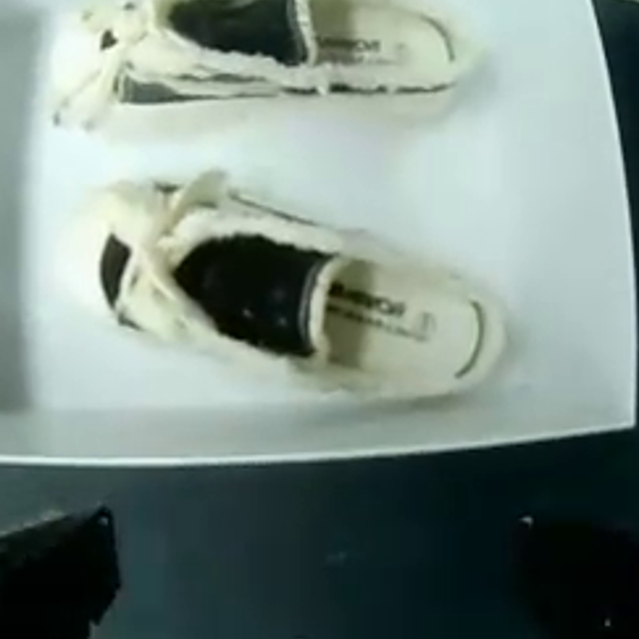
<question>Would the NumPy slice img[:, :img.shape[1] // 2] include the white shoe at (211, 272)?</question>
<answer>Yes</answer>
<question>Reading across the image the way English is read, which one comes later, the white shoe or the insole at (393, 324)?</question>
<answer>The insole</answer>
